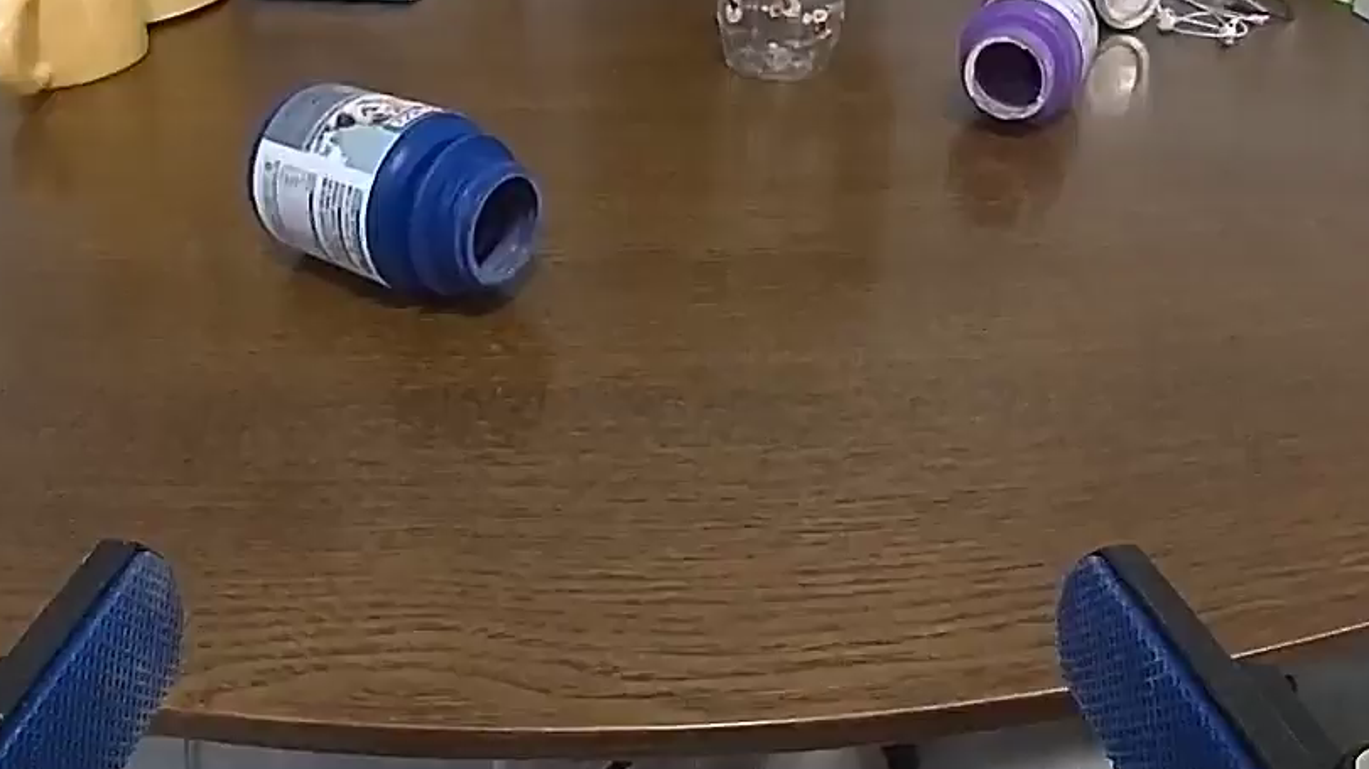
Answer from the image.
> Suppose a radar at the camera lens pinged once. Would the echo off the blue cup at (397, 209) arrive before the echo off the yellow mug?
Yes.
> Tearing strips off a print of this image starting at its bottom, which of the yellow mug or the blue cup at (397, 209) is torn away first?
The blue cup.
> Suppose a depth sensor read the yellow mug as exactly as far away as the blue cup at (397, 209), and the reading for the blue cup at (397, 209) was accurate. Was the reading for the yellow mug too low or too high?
Too low.
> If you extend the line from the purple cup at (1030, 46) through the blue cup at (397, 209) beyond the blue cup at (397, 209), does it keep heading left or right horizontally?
Left.
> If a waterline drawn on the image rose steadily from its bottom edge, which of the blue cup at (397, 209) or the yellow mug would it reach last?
The yellow mug.
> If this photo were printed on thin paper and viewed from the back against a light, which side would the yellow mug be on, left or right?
Right.
